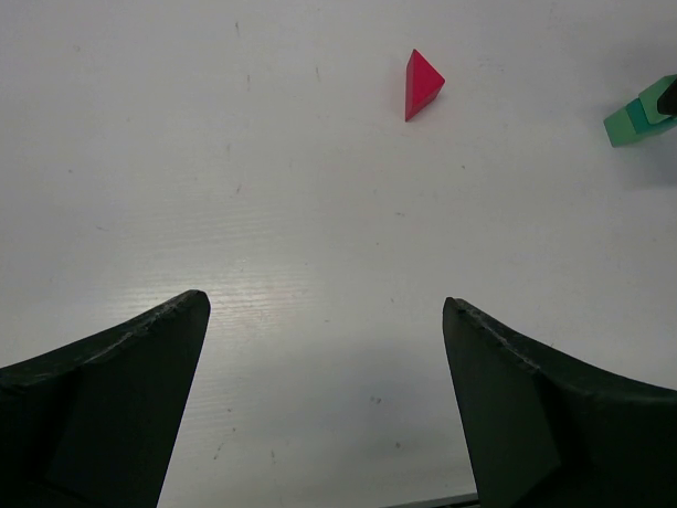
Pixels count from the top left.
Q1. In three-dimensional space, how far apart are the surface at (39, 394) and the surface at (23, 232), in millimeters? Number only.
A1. 352

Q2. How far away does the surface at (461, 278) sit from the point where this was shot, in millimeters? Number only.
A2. 382

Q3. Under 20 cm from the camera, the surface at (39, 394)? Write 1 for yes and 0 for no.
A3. 1

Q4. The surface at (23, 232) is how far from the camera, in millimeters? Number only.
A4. 350

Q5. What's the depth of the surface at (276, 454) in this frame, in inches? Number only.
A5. 13.4

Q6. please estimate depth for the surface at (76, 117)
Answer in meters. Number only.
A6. 0.371

